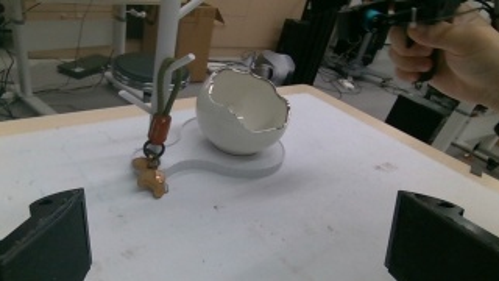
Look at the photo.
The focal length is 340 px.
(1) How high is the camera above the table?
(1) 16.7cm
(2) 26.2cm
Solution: (2)
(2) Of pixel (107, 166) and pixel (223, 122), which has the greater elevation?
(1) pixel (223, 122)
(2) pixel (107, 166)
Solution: (1)
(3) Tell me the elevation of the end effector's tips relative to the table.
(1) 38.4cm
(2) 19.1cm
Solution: (2)
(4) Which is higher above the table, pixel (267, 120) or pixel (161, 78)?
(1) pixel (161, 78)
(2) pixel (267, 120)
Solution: (1)
